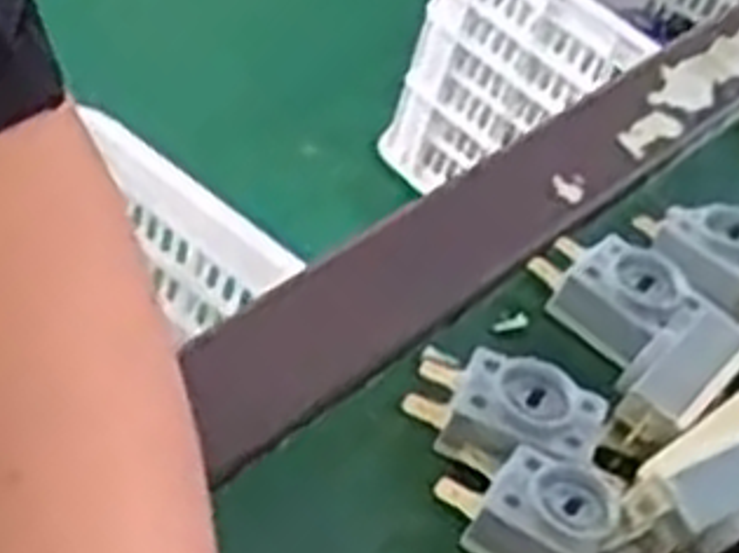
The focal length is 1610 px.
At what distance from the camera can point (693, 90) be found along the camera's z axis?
0.58 meters

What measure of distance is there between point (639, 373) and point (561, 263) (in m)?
0.05

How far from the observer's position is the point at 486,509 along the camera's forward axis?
15.52 inches

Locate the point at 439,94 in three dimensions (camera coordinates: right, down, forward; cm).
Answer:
(7.5, -20.0, 179.9)

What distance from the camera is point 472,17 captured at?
172.6 centimetres

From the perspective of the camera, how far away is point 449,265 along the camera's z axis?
1.779 feet

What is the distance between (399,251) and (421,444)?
14.2cm

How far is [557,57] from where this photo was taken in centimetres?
163.1

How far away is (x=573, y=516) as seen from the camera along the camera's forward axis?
39.2 centimetres

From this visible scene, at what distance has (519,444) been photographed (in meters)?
0.41

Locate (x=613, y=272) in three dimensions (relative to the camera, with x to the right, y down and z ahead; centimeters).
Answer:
(6.8, -0.1, 46.8)

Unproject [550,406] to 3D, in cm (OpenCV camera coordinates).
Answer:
(4.6, 3.3, 42.0)

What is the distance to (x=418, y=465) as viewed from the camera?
41.7cm

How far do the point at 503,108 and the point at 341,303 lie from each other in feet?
3.95

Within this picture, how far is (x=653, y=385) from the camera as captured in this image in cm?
44.3

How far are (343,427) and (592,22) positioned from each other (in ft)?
3.98
